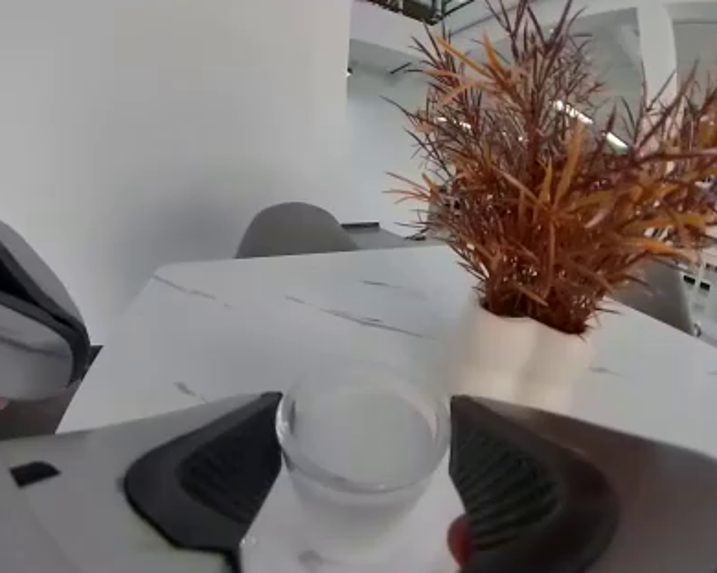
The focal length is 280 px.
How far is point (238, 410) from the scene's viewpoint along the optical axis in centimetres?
8.0

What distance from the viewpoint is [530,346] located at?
144 mm

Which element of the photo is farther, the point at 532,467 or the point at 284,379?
the point at 284,379

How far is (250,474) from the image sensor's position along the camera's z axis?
0.076m

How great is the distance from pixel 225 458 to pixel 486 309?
16.2 centimetres

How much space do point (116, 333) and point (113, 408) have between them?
4.03 inches

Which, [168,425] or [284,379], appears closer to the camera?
[168,425]

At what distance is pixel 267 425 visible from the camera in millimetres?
87

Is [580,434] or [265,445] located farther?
[265,445]

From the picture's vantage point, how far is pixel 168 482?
0.044 m

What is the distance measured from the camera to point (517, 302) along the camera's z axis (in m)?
0.155

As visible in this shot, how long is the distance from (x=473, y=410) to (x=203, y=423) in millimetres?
80

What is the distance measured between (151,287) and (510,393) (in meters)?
0.404

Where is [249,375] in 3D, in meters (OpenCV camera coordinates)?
(-0.092, 0.077, 0.222)

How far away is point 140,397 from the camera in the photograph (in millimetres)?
176

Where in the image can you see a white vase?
(524,348)

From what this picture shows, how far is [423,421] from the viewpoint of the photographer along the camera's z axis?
86mm

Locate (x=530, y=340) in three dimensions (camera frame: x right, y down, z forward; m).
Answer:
(0.098, 0.032, 0.144)

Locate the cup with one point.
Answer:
(359, 450)
